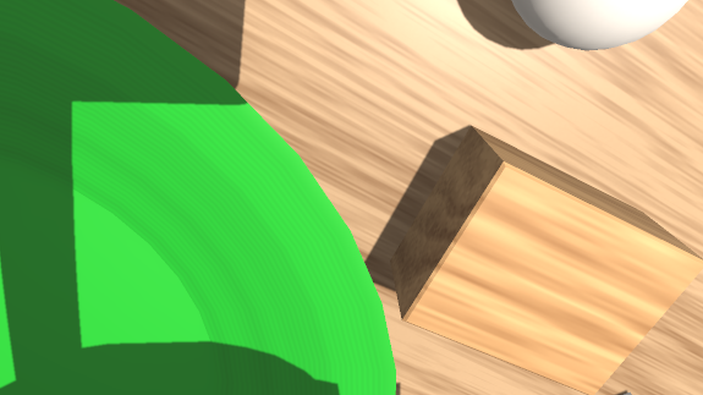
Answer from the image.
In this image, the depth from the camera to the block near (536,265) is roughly 10.7 centimetres.
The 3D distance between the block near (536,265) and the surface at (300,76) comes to 6.5 centimetres.
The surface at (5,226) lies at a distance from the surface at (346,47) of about 9.0 centimetres.
